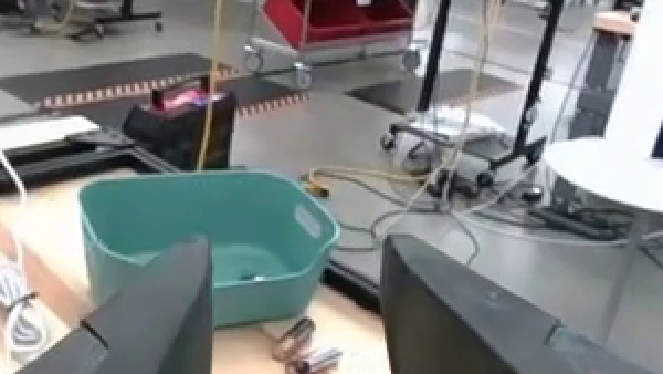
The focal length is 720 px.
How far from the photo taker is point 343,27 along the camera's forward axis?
14.651ft

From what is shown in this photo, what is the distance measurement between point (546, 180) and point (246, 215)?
122.07 inches

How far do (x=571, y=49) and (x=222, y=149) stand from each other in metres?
1.902

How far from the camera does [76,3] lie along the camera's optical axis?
16.186ft

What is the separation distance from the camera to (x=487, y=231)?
2981 millimetres

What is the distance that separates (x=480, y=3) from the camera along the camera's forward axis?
3.881 meters

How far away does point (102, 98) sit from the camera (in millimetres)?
3633

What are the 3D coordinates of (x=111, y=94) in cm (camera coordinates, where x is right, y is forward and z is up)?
(-119.1, 372.6, 50.2)

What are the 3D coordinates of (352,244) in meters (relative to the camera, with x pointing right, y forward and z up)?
(0.065, 2.675, -0.206)

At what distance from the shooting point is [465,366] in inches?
3.12

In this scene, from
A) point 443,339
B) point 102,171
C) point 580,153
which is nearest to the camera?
point 443,339

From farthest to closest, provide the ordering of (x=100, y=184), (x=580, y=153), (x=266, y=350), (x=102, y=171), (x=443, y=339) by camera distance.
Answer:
(x=580, y=153), (x=102, y=171), (x=100, y=184), (x=266, y=350), (x=443, y=339)

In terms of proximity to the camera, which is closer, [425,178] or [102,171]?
[102,171]

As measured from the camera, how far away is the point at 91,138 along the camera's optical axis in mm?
859

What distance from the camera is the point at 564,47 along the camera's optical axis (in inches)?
145.17

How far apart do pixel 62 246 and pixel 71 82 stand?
11.195 ft

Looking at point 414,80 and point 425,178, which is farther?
point 414,80

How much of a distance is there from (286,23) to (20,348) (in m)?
4.026

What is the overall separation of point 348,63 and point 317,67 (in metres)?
0.285

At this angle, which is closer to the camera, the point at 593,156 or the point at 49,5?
the point at 593,156

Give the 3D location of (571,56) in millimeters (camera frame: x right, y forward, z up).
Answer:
(1168, 3723, 655)

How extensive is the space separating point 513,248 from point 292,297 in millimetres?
2384

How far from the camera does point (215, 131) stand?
106.17 inches
